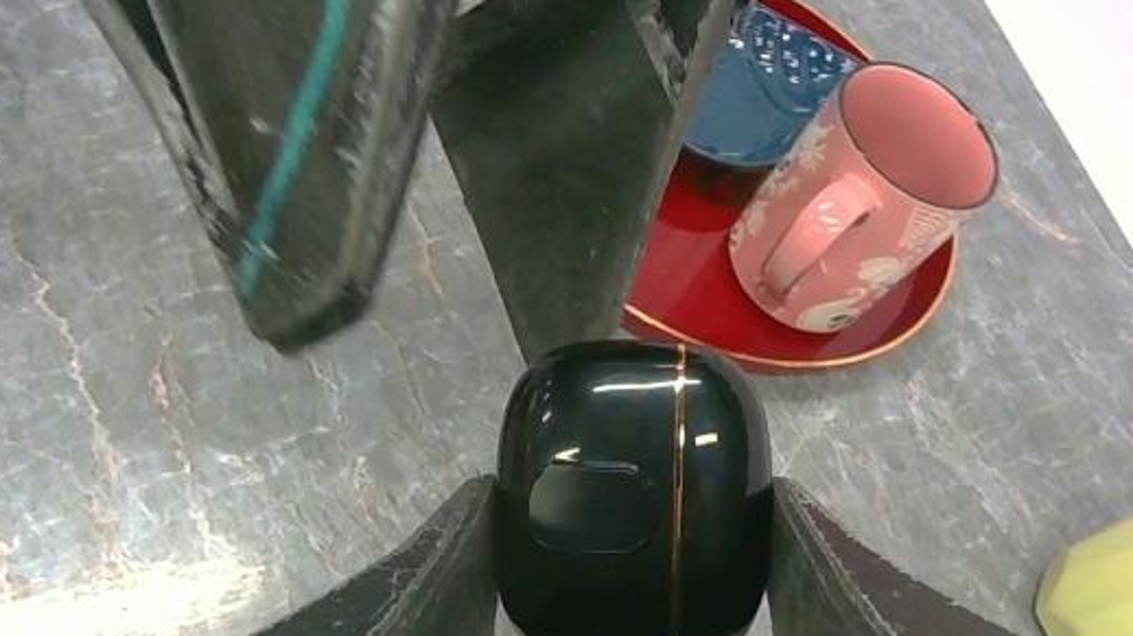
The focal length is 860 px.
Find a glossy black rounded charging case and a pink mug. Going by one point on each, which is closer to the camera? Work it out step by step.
Glossy black rounded charging case: at (635, 484), depth ≈ 12.8 cm
Pink mug: at (893, 162), depth ≈ 37.1 cm
Depths: 12.8 < 37.1
Closer: glossy black rounded charging case
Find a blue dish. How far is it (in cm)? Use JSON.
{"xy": [775, 75], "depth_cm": 52.6}
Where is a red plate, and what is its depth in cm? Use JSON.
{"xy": [687, 298], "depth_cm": 44.6}
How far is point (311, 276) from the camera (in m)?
0.081
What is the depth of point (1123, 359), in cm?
56.7
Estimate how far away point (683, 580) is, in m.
0.129
